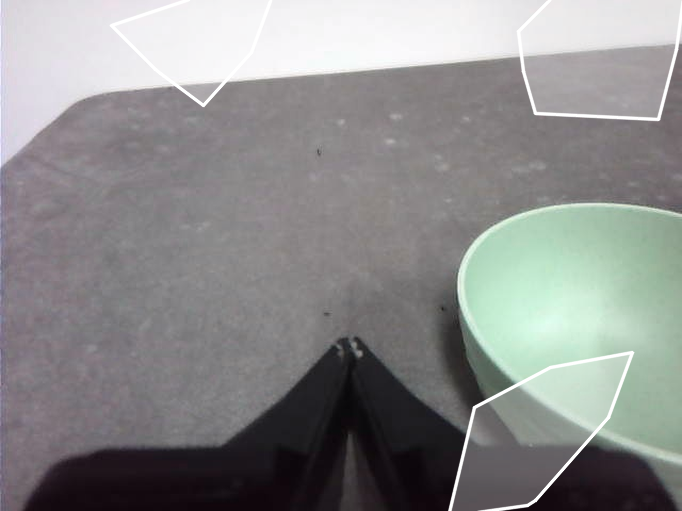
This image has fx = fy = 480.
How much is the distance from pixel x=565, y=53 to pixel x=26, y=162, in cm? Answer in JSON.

{"value_cm": 71.9}

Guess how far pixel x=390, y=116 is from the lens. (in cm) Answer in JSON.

{"value_cm": 56.4}

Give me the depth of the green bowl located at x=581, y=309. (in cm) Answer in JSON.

{"value_cm": 26.6}

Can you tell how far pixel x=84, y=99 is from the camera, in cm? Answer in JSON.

{"value_cm": 69.7}

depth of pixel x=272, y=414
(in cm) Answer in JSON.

{"value_cm": 8.9}

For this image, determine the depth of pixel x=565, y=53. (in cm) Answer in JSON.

{"value_cm": 71.4}

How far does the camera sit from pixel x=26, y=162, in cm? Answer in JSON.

{"value_cm": 52.5}

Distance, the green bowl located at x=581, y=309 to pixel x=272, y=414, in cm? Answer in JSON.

{"value_cm": 22.6}

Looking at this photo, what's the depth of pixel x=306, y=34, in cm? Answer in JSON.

{"value_cm": 68.9}

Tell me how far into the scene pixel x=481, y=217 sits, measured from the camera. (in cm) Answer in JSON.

{"value_cm": 38.1}

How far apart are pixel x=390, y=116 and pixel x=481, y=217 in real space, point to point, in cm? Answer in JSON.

{"value_cm": 23.2}

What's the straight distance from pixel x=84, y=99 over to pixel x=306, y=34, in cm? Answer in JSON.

{"value_cm": 33.0}

